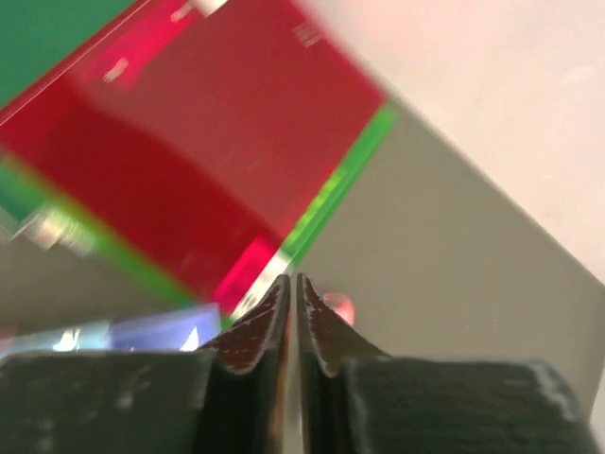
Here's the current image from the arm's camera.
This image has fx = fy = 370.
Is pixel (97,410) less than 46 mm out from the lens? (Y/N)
Y
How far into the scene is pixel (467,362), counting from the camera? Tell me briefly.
I'd say 34 mm.
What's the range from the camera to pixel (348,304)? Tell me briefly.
Close to 370 mm.
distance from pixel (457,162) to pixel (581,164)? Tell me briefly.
It comes to 134 mm.
